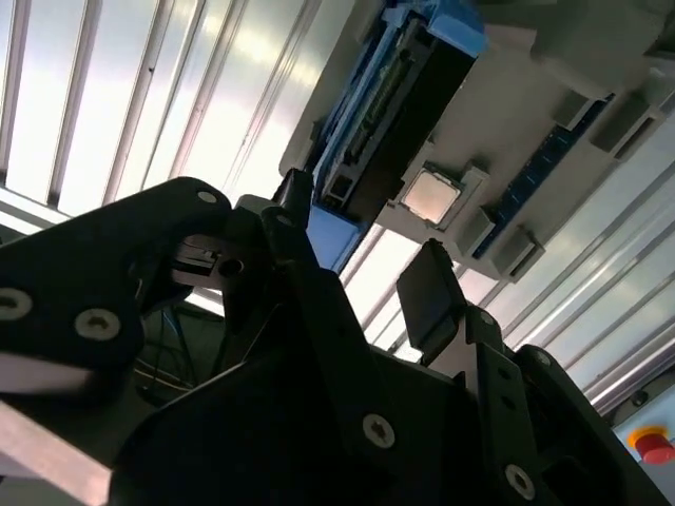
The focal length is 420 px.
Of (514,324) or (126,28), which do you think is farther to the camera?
(514,324)

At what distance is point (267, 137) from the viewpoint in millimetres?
301

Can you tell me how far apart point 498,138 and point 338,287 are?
241 millimetres

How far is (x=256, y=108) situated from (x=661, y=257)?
34.5 centimetres

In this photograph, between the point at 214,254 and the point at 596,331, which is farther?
the point at 596,331

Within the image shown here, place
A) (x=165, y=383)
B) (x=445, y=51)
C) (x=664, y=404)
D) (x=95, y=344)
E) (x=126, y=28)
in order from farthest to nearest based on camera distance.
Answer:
(x=165, y=383) > (x=664, y=404) > (x=126, y=28) > (x=445, y=51) > (x=95, y=344)

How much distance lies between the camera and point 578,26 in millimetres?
132

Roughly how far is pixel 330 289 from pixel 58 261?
0.164 feet

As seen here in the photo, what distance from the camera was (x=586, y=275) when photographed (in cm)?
35.4

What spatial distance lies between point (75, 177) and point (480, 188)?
0.30 m

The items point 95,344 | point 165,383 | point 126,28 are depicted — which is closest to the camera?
point 95,344

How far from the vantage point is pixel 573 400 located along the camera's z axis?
101mm

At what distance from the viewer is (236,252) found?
99mm

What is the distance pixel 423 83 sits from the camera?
0.13 m

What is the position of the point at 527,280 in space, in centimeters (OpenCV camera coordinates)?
(16.5, 2.6, 35.8)

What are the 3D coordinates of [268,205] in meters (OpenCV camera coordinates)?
(-0.019, -0.013, 0.118)

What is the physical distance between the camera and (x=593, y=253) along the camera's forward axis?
343mm

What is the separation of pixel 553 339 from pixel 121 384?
41.2cm

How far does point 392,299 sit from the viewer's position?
0.37 m

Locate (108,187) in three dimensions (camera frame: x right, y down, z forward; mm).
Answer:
(-178, -50, 325)

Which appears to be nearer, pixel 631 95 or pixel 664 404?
pixel 631 95

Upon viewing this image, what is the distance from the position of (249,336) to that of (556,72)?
0.435 feet

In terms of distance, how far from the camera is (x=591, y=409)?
0.10m
